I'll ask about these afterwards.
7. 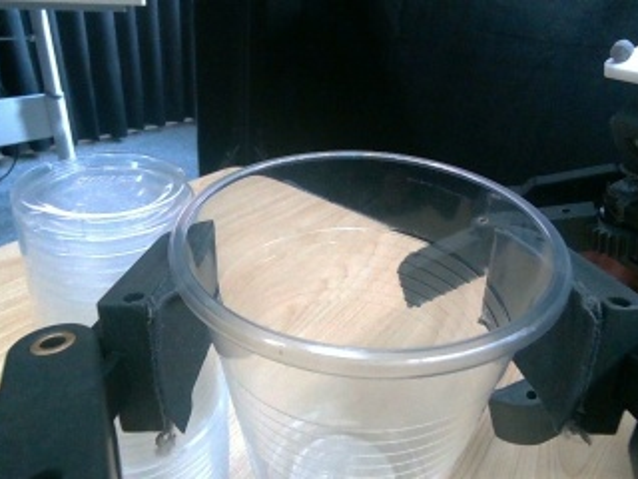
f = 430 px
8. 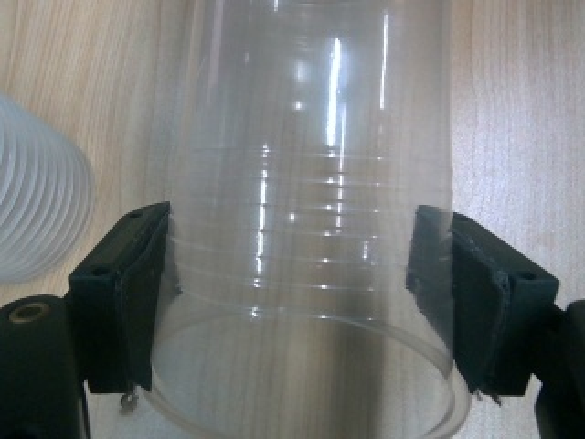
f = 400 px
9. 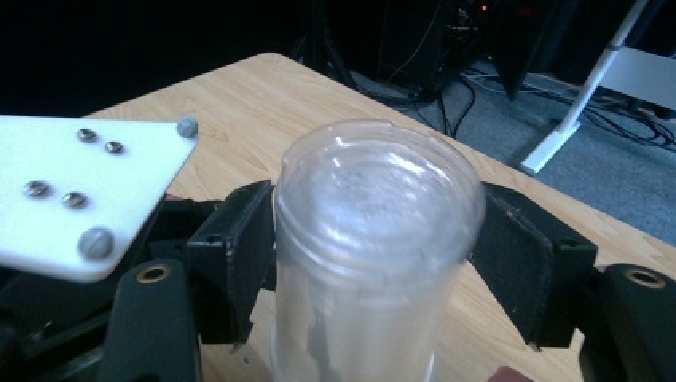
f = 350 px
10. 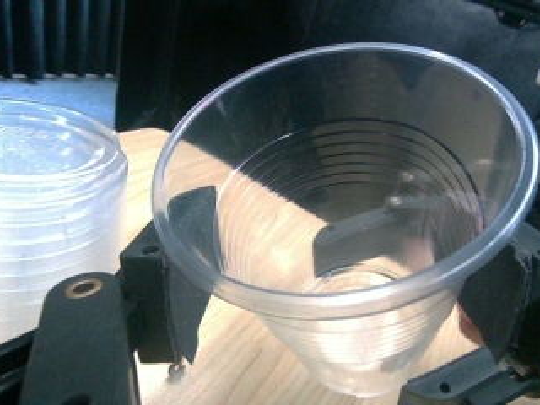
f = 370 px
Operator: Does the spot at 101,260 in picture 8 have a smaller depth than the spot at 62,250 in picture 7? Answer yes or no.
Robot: Yes.
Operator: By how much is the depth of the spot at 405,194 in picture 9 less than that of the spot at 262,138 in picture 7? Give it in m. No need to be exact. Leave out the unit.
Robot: 1.5
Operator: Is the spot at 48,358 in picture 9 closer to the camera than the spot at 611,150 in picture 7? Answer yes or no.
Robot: Yes.
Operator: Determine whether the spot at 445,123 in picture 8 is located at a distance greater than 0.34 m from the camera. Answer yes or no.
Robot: No.
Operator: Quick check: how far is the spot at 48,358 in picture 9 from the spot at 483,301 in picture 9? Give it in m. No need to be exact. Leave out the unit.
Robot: 0.3
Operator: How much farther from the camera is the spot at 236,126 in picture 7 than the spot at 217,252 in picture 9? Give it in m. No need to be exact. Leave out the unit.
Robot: 1.4
